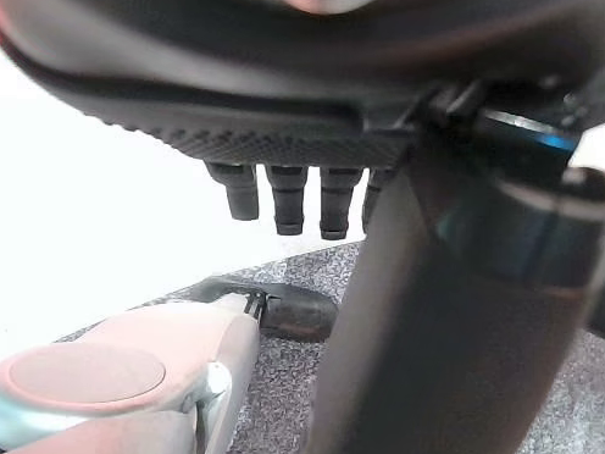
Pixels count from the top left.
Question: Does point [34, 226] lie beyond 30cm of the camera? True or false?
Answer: True.

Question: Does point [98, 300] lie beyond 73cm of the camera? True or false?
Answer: False.

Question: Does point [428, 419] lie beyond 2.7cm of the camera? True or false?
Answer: True.

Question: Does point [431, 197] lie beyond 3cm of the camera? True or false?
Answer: True.

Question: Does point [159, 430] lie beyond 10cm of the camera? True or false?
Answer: True.

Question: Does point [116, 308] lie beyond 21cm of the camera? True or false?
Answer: True.

